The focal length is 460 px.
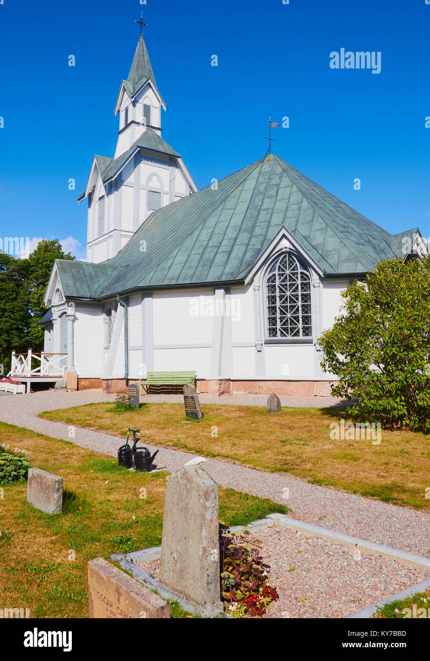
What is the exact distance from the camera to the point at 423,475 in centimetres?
849

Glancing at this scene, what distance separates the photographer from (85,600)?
14.4ft

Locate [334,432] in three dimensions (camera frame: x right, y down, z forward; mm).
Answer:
(3124, 2662, 11992)

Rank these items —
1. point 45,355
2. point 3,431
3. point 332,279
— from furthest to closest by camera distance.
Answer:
point 45,355
point 332,279
point 3,431

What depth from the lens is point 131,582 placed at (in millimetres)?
3664

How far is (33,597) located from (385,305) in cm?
1065

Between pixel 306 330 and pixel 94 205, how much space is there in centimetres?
2088

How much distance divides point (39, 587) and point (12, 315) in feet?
144

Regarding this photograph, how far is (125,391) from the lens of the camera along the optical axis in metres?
23.5

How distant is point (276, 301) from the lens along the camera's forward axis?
790 inches

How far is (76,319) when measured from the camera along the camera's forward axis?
2633 centimetres

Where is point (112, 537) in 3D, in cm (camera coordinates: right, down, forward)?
(-131, 263, 580)

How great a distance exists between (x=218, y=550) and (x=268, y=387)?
15.9 meters

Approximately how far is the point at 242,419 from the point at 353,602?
389 inches

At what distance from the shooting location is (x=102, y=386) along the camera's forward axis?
25.1 meters

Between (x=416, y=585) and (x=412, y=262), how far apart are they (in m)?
9.67

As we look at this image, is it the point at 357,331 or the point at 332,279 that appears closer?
the point at 357,331

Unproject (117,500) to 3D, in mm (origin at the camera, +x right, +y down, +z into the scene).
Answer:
(-1548, 2699, 7281)

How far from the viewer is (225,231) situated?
74.6 feet

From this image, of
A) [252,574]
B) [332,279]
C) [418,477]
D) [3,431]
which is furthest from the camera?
[332,279]

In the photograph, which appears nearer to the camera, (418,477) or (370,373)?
(418,477)

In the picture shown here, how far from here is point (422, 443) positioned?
10.8 meters
